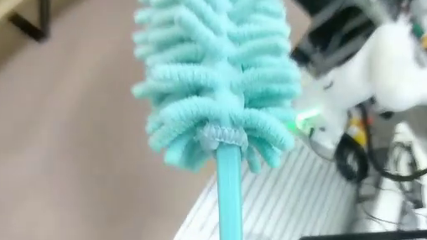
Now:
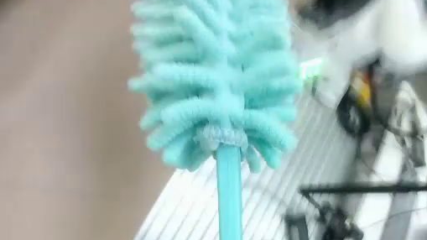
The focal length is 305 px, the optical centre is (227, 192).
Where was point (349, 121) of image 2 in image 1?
[347, 167]
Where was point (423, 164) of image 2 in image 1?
[422, 206]
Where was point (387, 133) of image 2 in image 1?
[384, 179]
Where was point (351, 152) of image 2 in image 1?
[349, 199]
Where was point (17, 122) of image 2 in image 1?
[26, 178]
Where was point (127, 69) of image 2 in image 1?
[131, 129]
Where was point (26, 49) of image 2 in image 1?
[34, 107]
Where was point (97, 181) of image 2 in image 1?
[104, 238]
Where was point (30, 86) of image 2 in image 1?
[39, 144]
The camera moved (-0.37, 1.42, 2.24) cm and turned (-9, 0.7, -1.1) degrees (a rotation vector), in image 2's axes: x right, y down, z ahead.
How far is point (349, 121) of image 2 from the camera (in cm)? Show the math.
Same point in image 1: (347, 167)
Lens distortion: too large to triangulate
Depth by eye ≈ 92.5 cm
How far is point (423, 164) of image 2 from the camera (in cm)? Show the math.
Same point in image 1: (422, 206)
Lens distortion: too large to triangulate
Depth by eye ≈ 95.0 cm
